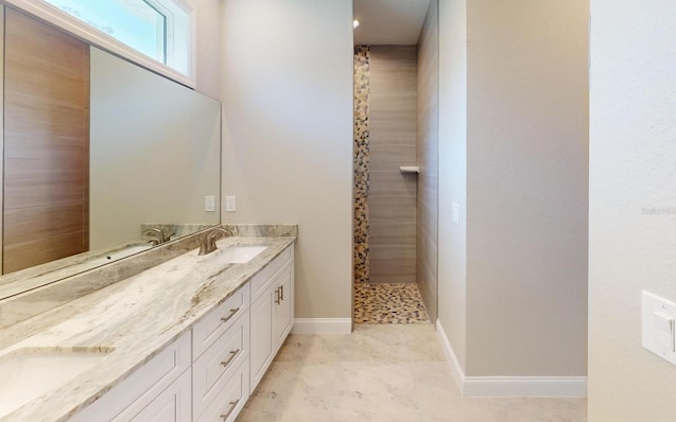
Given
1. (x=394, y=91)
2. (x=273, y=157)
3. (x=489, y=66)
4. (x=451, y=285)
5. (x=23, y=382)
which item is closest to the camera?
(x=23, y=382)

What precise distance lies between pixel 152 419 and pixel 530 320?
2033 millimetres

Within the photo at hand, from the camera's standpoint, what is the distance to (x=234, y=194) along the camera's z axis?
2994mm

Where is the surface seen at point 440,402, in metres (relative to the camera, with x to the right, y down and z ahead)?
(0.63, 1.17, 2.04)

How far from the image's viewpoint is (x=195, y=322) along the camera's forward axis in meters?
1.30

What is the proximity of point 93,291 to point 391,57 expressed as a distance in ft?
13.0

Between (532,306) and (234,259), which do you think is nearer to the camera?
(532,306)

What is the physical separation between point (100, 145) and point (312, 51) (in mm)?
1893

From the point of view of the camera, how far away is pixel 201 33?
2.66 m

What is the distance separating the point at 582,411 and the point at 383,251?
2.66 meters

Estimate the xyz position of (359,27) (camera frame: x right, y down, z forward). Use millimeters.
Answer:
(238, -2071, 3754)

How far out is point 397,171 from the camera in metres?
4.32

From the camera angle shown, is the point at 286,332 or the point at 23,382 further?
the point at 286,332

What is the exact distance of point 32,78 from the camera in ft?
4.43

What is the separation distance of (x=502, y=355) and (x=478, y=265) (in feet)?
1.94

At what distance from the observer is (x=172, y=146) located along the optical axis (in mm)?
2457

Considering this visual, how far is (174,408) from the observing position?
3.96ft

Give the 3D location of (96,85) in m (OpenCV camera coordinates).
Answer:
(-1.23, -0.64, 1.69)

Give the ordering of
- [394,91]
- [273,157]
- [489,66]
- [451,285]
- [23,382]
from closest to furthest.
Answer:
[23,382] < [489,66] < [451,285] < [273,157] < [394,91]

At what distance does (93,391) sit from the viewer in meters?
0.85

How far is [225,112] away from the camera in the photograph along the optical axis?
2968 mm

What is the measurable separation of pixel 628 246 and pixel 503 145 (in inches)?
56.8
